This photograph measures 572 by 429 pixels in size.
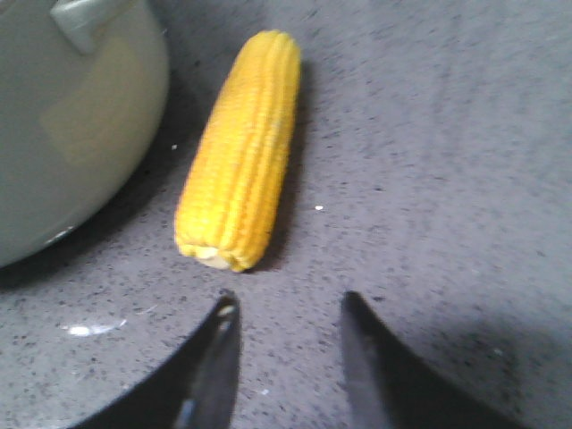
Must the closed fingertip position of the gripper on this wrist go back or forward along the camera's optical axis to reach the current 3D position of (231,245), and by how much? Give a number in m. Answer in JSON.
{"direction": "forward", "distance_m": 0.096}

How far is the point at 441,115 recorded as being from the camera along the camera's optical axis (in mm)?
277

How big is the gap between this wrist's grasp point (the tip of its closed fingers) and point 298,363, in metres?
0.114

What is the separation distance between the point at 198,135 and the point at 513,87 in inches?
8.08

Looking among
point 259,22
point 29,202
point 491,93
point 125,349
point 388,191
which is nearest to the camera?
point 29,202

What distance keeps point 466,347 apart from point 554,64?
194 mm

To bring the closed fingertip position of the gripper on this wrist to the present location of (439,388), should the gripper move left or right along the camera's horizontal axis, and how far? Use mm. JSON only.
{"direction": "right", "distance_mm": 24}

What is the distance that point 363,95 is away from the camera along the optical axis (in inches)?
11.51

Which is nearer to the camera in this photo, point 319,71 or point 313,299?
point 313,299

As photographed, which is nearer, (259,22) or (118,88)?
(118,88)

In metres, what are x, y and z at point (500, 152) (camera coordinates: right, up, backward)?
(0.124, 0.031, -0.260)

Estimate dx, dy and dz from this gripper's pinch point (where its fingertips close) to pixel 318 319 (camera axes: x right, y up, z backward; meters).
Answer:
(0.015, -0.028, -0.112)

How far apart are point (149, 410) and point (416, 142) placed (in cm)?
23.7

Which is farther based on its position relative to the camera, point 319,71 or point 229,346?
point 319,71

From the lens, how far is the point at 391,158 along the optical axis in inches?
10.52

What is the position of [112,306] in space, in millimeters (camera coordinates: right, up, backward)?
(-99, -56, -246)

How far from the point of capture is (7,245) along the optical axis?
21.5cm

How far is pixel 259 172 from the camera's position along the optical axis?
9.00 inches

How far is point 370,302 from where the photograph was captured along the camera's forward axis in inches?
9.04

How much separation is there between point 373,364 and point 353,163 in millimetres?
193

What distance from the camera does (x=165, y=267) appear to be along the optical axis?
0.253 meters

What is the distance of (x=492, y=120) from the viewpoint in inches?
10.67

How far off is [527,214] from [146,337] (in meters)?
0.217

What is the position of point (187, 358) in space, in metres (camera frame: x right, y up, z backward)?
(-0.019, -0.029, -0.083)

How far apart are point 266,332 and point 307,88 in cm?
16.4

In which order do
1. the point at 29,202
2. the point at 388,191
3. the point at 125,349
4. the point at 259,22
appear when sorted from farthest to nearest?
1. the point at 259,22
2. the point at 388,191
3. the point at 125,349
4. the point at 29,202

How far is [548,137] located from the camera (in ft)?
0.856
